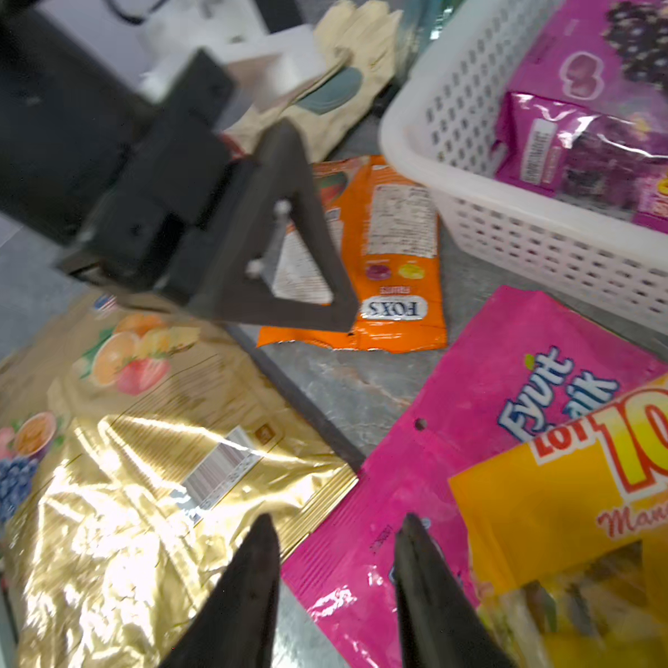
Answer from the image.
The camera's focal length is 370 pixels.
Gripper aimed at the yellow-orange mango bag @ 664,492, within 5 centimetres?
no
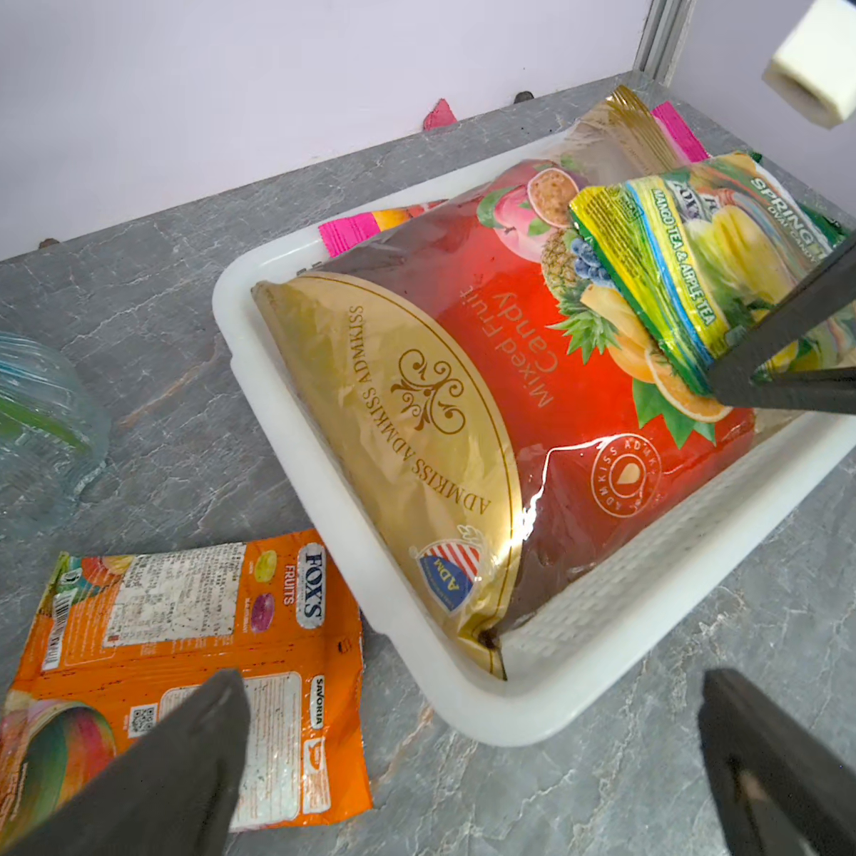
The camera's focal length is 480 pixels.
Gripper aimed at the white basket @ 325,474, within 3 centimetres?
no
